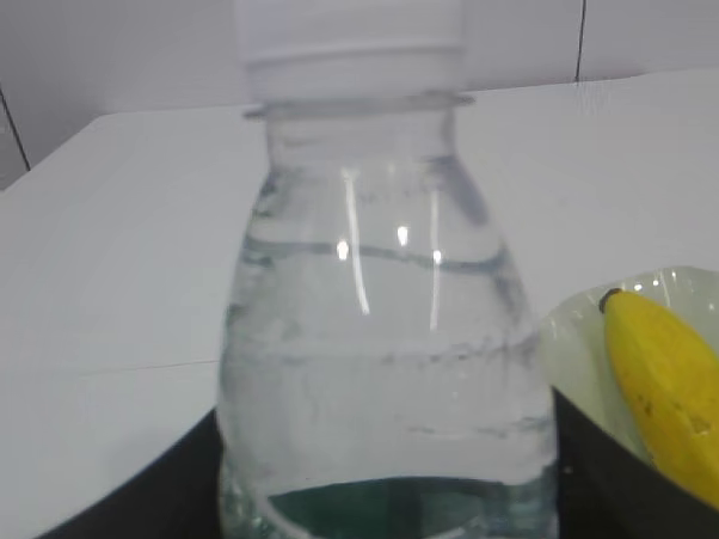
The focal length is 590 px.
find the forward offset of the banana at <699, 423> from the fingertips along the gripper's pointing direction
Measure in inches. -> about 2.7 in
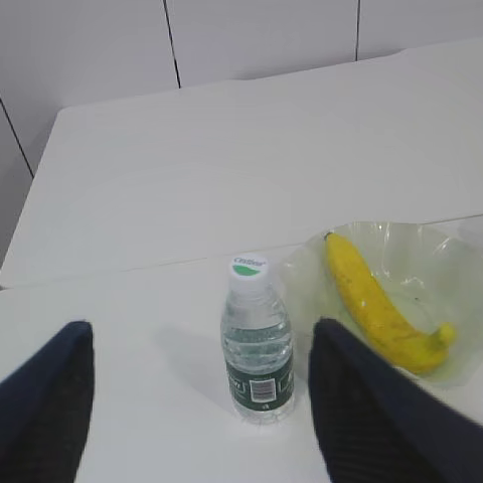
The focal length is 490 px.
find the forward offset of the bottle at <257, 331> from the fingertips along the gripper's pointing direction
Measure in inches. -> about 8.9 in
